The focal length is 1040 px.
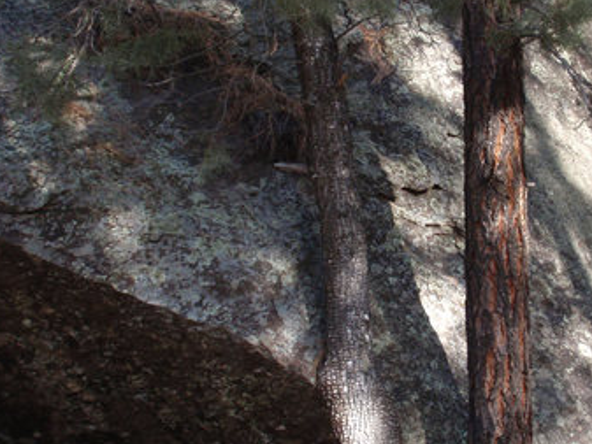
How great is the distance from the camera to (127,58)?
5134 millimetres

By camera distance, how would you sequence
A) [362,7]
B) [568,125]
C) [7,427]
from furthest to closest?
[568,125], [7,427], [362,7]

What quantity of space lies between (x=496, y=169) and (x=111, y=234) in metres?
1.81

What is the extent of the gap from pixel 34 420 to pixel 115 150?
1365 mm

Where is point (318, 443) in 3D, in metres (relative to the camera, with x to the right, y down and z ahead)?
(0.11, 1.05, 4.98)

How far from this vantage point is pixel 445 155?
18.8 ft

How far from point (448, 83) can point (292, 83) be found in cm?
101

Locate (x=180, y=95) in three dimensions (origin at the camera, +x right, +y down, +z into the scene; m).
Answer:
(-0.60, -0.66, 5.55)

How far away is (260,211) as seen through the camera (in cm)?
521

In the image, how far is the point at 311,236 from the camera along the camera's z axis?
516 centimetres

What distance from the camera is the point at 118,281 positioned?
479 centimetres

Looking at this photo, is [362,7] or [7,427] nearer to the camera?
[362,7]

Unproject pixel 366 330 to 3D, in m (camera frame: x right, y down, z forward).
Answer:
(0.33, 0.50, 4.80)

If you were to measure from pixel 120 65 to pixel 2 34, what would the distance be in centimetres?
72

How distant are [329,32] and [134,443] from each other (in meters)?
2.19

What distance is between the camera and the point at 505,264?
188 inches

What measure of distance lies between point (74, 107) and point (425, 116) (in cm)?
190

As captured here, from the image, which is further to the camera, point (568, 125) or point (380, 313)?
point (568, 125)

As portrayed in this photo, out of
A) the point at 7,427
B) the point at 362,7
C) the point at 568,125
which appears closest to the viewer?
the point at 362,7

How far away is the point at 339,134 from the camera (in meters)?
5.04

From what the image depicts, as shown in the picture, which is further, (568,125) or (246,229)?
(568,125)

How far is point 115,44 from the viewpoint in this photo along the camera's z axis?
17.4ft

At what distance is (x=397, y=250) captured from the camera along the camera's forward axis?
5.33 meters
